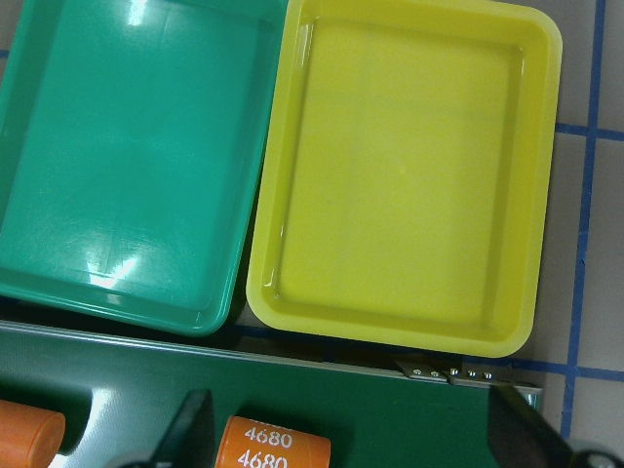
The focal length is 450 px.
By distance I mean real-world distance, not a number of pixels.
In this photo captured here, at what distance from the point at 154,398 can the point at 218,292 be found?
0.10 m

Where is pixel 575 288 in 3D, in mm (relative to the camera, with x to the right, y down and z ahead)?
(258, 53, 445)

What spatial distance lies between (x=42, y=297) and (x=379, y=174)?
0.33 meters

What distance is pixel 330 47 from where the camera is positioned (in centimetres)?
45.1

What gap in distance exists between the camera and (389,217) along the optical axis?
443 mm

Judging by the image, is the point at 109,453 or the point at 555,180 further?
the point at 555,180

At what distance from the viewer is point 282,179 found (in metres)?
0.42

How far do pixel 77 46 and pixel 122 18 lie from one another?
52 millimetres

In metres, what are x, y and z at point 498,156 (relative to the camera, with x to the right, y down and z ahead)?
(0.183, -0.077, 0.449)

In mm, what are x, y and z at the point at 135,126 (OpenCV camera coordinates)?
(-174, -105, 442)

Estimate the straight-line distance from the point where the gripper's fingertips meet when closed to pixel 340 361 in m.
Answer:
0.28

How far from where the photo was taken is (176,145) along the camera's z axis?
44.2 centimetres

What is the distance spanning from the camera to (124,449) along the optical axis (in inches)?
14.25

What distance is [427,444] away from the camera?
36.4 cm

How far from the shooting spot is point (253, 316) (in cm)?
43.6

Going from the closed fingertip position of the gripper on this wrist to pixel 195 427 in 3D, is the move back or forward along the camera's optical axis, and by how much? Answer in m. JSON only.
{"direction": "back", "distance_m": 0.035}

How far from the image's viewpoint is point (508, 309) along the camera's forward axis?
1.393ft

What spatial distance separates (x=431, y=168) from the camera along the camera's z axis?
447mm

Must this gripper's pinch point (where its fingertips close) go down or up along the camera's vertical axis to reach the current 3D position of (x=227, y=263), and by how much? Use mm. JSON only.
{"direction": "up", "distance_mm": 30}

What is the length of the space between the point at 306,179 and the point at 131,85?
0.642 ft

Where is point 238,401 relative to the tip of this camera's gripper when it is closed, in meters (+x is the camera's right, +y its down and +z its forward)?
(-0.073, 0.077, 0.206)

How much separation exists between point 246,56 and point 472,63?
22.6 centimetres

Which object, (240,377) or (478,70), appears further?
(478,70)

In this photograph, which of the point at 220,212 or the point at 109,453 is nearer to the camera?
the point at 109,453

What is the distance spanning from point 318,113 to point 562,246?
27.4 cm
